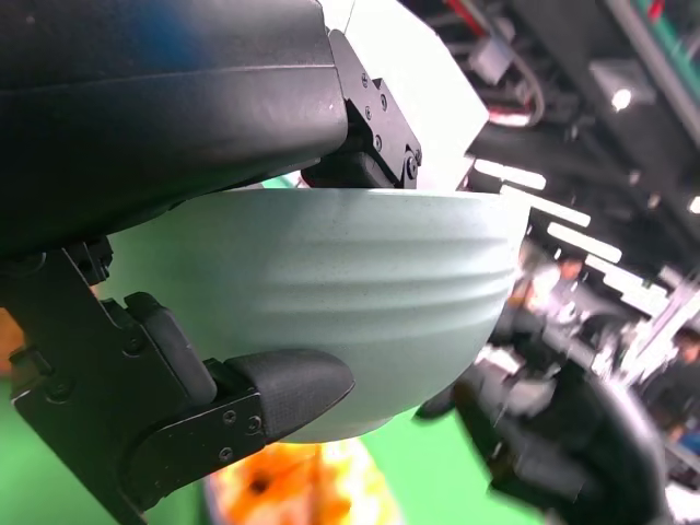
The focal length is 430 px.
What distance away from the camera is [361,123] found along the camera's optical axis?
0.102m

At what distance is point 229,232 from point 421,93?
2.356 m

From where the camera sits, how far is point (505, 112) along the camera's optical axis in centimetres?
531.9

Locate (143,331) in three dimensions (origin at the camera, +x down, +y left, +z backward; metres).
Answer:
(0.010, 0.033, -0.065)

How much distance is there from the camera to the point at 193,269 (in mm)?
97

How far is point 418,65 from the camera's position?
2.161m

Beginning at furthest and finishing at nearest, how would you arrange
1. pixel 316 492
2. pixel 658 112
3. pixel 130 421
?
pixel 658 112 → pixel 316 492 → pixel 130 421

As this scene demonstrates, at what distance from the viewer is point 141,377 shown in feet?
0.214

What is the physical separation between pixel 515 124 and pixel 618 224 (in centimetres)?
179.3

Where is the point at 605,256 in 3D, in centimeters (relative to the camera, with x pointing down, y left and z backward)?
(-10.0, -308.3, -527.5)

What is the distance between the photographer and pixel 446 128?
2444 millimetres

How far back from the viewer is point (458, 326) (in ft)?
0.397

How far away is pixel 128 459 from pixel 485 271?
0.297 feet

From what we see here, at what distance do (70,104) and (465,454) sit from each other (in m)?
0.742

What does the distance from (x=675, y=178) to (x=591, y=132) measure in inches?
37.22

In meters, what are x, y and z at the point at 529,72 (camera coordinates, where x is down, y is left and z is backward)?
(-2.005, -1.803, -4.431)

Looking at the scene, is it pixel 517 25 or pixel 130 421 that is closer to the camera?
pixel 130 421

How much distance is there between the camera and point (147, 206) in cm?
5.4

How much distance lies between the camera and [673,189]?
176.47 inches

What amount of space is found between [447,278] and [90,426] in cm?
8.0

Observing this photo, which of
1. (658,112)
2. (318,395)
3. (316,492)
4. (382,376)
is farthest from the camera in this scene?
(658,112)

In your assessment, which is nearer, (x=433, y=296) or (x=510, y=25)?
(x=433, y=296)

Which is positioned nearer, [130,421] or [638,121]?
[130,421]
